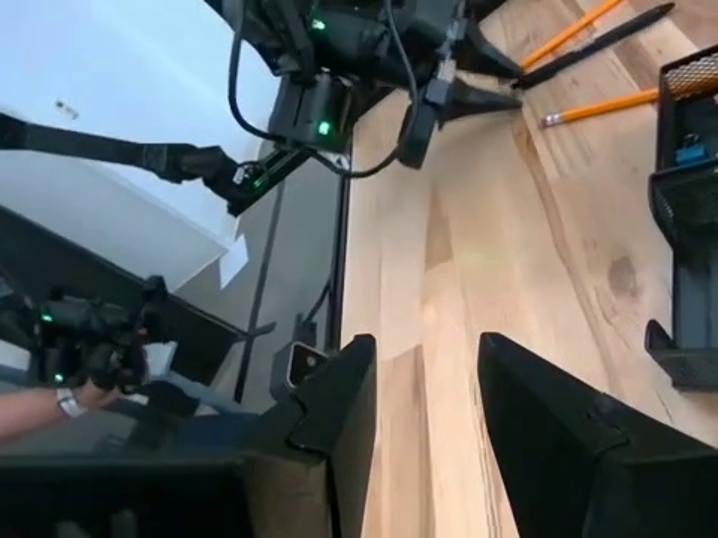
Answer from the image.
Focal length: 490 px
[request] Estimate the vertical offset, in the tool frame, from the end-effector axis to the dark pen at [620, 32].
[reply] Up 10 centimetres.
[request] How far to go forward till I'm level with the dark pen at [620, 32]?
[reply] 36 centimetres.
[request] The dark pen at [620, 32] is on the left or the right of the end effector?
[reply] Right.
